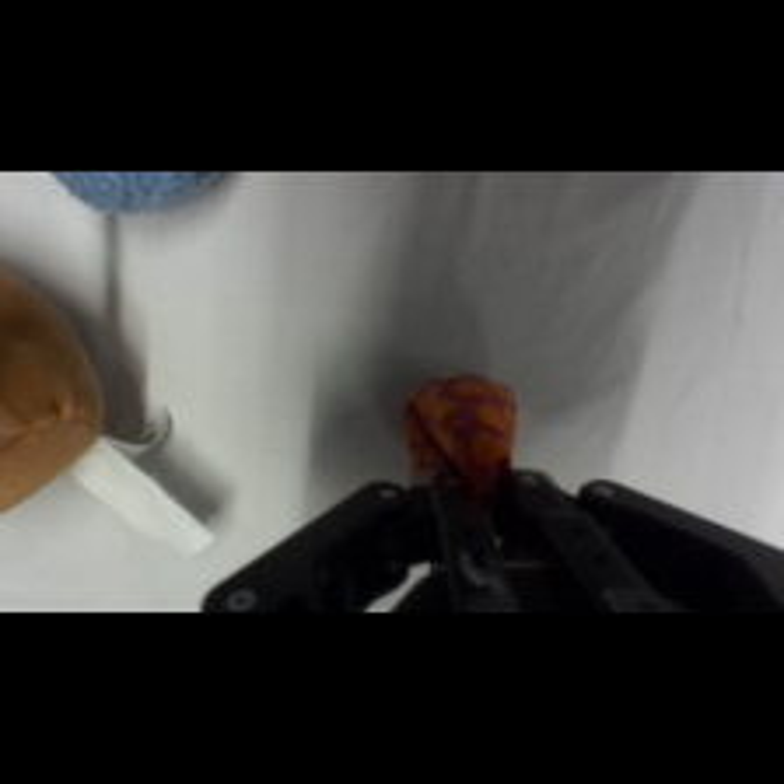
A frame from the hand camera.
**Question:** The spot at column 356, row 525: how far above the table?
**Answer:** 9 centimeters

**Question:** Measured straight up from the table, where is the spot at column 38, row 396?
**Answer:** 5 centimeters

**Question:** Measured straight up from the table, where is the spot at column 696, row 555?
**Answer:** 10 centimeters

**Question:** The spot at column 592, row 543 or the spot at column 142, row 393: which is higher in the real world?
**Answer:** the spot at column 592, row 543

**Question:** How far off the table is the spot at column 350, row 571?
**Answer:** 9 centimeters

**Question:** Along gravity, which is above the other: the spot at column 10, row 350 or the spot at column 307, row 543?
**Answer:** the spot at column 307, row 543

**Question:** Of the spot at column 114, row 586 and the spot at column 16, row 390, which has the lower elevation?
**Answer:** the spot at column 114, row 586

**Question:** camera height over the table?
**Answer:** 18 centimeters

